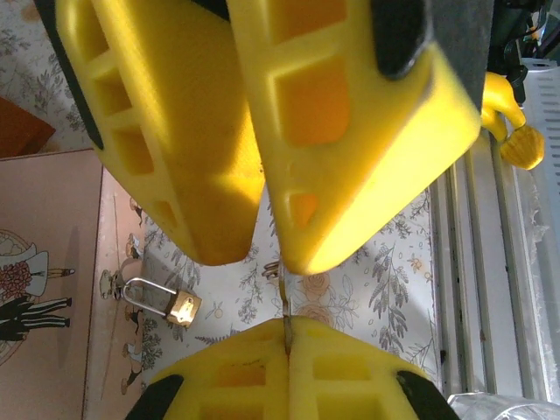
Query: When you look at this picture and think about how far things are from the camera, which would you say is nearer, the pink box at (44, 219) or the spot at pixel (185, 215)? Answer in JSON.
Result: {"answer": "spot at pixel (185, 215)"}
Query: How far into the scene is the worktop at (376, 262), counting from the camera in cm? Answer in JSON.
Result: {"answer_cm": 33.3}
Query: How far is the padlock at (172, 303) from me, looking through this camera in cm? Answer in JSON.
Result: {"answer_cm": 31.0}
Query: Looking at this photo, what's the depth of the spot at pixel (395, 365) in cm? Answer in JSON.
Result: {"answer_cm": 6.6}
